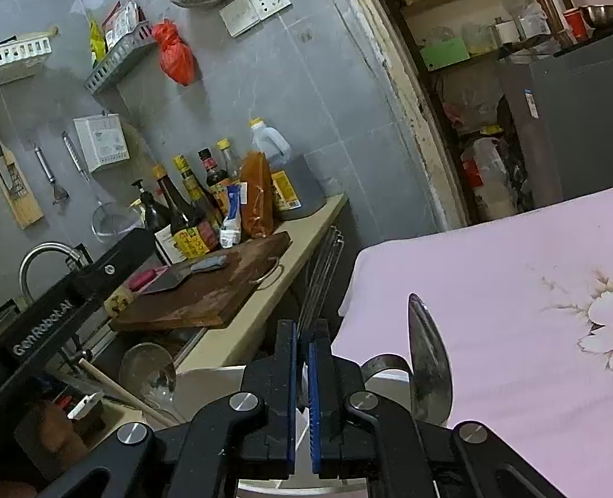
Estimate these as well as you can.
depth of the white utensil holder @ (321, 494)	112 millimeters.
nearer of pixel (146, 7) and pixel (535, 123)	Pixel (146, 7).
pixel (367, 43) range from camera	667 millimeters.
depth order pixel (21, 83) vs pixel (553, 360) - farther	Pixel (21, 83).
est. distance the white utensil holder @ (321, 494) to pixel (21, 83)	1083 millimeters.
